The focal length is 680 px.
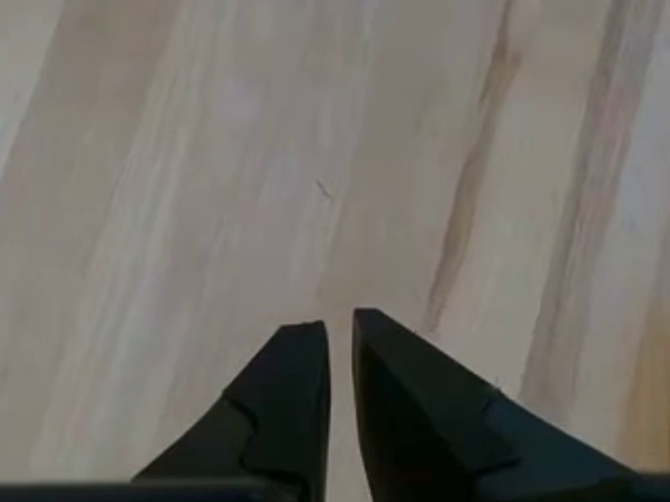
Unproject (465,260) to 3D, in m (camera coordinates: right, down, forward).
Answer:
(0.056, 0.004, 0.302)

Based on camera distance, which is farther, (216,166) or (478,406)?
(216,166)

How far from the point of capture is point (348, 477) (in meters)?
0.288

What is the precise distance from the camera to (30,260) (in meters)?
0.272

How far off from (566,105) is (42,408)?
0.860 ft

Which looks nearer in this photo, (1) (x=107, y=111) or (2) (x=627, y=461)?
(1) (x=107, y=111)

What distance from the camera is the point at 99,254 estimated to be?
0.909 ft

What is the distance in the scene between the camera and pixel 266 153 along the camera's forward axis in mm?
291

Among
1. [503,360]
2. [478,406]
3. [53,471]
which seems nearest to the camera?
[478,406]

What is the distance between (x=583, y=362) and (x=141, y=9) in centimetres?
24.7

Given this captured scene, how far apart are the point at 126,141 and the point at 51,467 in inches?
5.42

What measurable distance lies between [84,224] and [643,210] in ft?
0.806

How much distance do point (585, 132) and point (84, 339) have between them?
237 mm

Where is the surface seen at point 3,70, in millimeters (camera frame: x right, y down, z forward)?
(-143, -78, 275)

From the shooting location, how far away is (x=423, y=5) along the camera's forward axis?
30.7 cm

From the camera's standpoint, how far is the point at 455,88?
306 millimetres

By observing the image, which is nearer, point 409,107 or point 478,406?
point 478,406

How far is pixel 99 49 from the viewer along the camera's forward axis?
0.927ft

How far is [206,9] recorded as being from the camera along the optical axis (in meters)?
0.291

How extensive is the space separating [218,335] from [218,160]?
0.075m

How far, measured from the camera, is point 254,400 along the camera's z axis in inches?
2.91

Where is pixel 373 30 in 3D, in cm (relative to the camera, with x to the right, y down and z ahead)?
(1.7, -9.9, 30.2)

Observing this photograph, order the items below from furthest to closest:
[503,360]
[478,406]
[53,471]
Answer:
[503,360]
[53,471]
[478,406]
